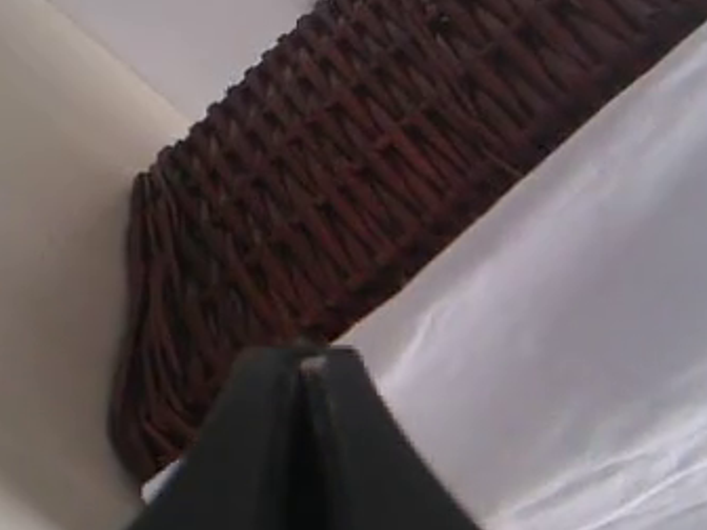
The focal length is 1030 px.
(1) What is the distance between the camera and the dark wicker basket at pixel (423, 131)? (Unit: centimeters)
If it isn't there, say "skip".
Solution: 38.9
(2) How far is the surface at (701, 394) to the surface at (34, 30)? (Unit: centimeters)
Solution: 43.4
